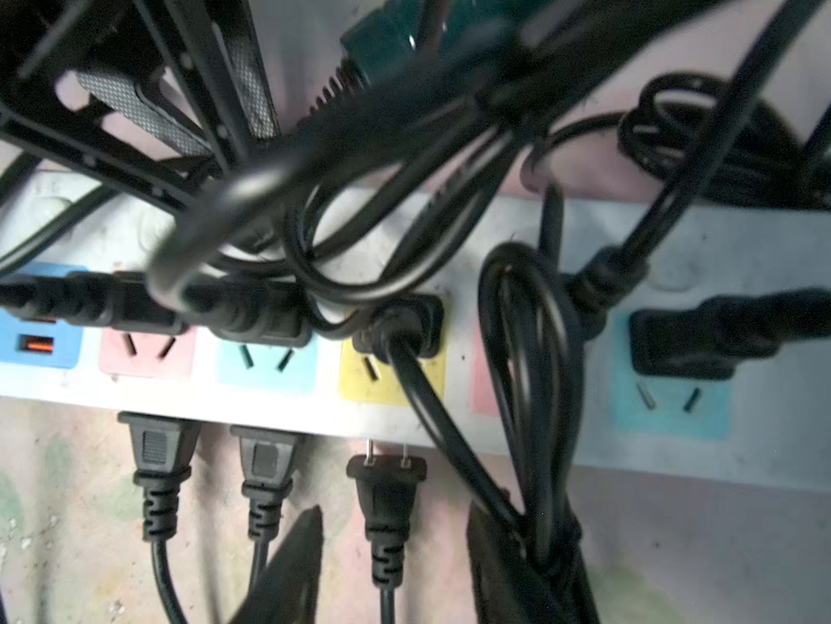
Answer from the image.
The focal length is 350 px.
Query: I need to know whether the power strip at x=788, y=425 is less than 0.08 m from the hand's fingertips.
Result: No.
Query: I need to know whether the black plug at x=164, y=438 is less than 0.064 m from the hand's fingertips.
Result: No.
